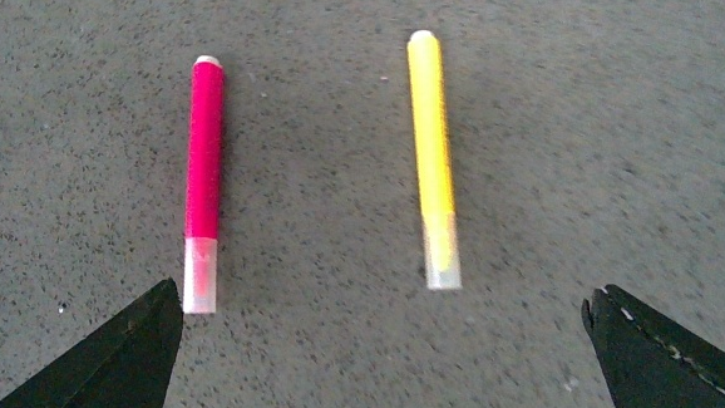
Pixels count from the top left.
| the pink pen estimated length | 12.9 centimeters. |
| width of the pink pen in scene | 1.5 centimeters. |
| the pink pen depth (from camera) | 25.8 centimeters. |
